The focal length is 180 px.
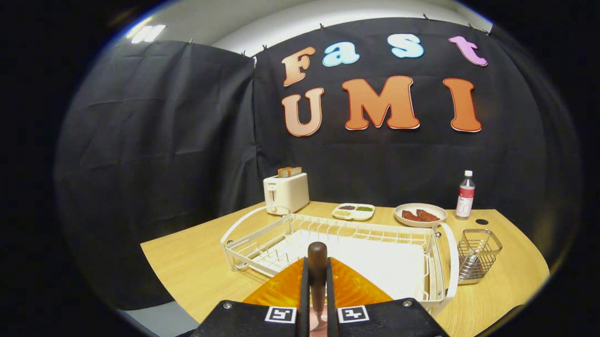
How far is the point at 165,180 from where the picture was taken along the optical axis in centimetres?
77.3

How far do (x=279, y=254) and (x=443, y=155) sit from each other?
0.73 meters

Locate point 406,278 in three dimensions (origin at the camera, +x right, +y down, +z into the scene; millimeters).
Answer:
(185, 222, 223)

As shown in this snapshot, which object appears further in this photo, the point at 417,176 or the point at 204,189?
the point at 204,189

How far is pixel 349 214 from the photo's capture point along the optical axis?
1.953 ft

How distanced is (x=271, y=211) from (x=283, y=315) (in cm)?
62.7

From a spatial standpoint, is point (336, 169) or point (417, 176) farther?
point (336, 169)

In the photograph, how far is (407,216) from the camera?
1.661 ft

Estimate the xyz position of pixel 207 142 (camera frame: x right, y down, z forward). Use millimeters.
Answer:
(-535, -178, 946)

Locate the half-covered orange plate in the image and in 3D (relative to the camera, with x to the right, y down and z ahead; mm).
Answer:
(283, 288), at (-12, 84, 89)

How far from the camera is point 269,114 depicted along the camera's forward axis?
3.606 feet

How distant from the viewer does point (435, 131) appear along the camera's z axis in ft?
1.95

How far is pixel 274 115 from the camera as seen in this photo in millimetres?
1076

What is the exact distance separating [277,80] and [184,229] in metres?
1.18

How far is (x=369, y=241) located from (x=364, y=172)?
1.490ft

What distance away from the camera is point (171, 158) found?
31.47 inches

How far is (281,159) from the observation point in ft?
3.50

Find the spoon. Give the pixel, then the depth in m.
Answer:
(317, 277), 0.112 m

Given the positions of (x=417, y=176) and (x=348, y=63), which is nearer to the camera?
(x=417, y=176)
